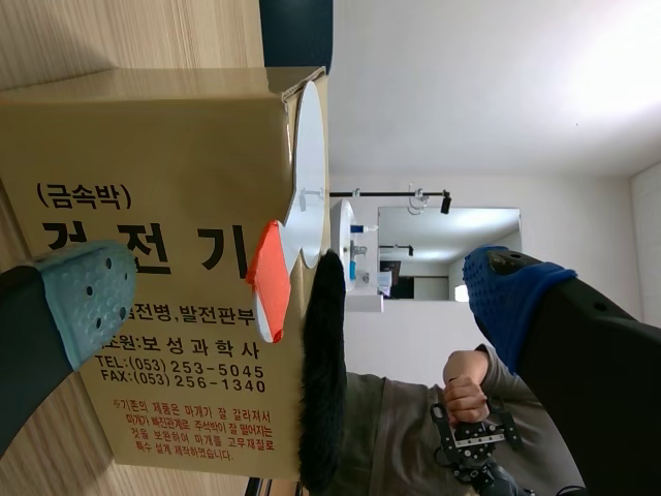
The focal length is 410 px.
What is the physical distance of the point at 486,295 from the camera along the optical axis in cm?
9.4

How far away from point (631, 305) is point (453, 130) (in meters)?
1.500

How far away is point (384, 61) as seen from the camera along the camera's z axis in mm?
1533

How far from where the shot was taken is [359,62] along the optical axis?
154.6 cm

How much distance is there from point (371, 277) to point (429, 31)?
1.514m

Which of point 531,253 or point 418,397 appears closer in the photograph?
point 418,397

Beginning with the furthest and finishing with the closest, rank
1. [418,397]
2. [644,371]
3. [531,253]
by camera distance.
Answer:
[531,253] > [418,397] > [644,371]

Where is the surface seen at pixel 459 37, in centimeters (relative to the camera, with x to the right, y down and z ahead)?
(42.5, -72.2, 139.3)

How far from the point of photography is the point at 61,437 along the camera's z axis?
0.176m

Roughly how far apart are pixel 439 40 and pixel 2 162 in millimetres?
1530

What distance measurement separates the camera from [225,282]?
142 mm

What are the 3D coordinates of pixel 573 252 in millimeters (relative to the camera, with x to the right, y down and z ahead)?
(1428, 44, 2415)

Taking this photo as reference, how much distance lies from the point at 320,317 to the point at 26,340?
10.4cm

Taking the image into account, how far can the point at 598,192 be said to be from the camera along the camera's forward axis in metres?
2.440

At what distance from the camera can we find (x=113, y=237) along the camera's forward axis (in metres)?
0.136

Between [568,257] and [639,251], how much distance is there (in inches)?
15.51

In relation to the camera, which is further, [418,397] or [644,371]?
[418,397]

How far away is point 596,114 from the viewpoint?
1.787 metres

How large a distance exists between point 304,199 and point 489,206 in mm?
2581

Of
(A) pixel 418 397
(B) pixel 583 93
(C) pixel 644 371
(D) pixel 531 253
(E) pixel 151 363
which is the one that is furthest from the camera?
(D) pixel 531 253

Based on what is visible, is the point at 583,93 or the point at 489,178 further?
the point at 489,178

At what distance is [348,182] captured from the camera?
2.627 meters

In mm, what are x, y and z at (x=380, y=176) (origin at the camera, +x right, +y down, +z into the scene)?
(282, -447, 2618)
